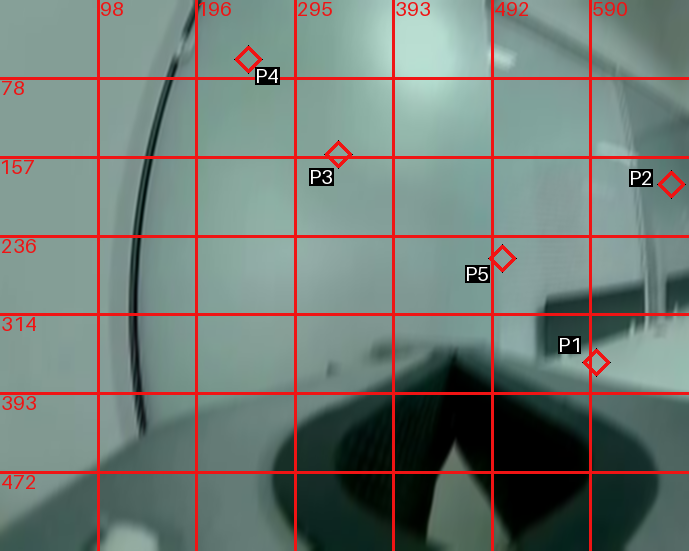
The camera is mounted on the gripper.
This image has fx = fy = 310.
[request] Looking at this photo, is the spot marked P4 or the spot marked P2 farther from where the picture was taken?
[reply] the spot marked P2
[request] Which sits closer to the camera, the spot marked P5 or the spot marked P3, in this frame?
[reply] the spot marked P3
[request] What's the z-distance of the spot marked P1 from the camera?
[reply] 90.2 cm
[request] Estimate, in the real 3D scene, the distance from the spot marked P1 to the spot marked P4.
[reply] 154.1 cm
